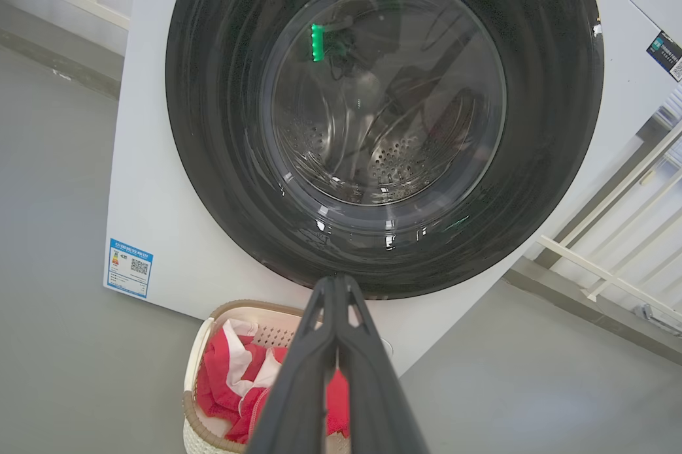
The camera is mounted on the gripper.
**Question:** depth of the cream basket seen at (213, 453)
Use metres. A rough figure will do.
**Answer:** It's about 0.32 m away.

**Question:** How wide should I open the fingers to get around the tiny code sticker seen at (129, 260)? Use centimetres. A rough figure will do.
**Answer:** Something like 7 cm.

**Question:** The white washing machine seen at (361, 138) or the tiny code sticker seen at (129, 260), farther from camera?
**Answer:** The farther one is the tiny code sticker.

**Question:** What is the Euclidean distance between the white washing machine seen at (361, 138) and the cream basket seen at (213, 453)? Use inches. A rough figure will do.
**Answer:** I get 15 in.

